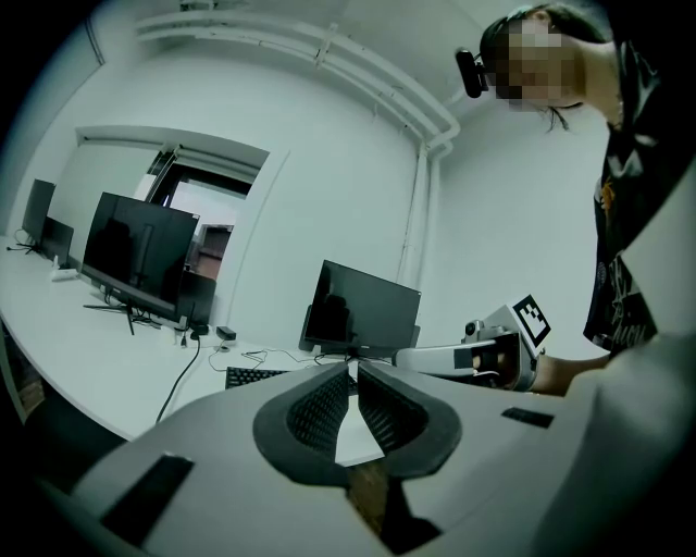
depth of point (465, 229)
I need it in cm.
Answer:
108.9
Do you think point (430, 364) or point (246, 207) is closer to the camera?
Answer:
point (430, 364)
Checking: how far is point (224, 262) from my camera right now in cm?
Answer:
69.2
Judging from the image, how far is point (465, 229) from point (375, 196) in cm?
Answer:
73.9
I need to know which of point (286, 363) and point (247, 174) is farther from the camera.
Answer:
point (247, 174)
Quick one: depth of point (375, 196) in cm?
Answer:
112.9
